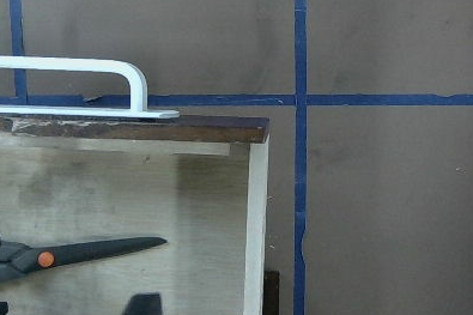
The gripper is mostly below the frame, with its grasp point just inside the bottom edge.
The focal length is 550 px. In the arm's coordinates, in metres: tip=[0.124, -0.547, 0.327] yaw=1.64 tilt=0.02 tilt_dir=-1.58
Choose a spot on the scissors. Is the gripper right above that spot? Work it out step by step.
Scissors: at (13, 260)
Spot straight below the gripper: (309, 130)
Gap right in the image ≈ -0.193 m
Gap up in the image ≈ -0.059 m
Image right, in the arm's axes = (cos(yaw), sin(yaw)) = (cos(1.64), sin(1.64)) = (-0.069, 0.998)
Image up, in the arm's axes = (-sin(yaw), cos(yaw)) = (-0.998, -0.069)
Move = gap right · image right + gap up · image up = -0.193 · (-0.069, 0.998) + (-0.059) · (-0.998, -0.069) = (0.072, -0.189) m
New position = tip + move = (0.124, -0.547) + (0.072, -0.189) = (0.196, -0.736) m
Distance to move = √(0.072² + (-0.189)²) = 0.202 m
Lined up (within 0.02 m)? 0.202 ≥ 0.02, so no
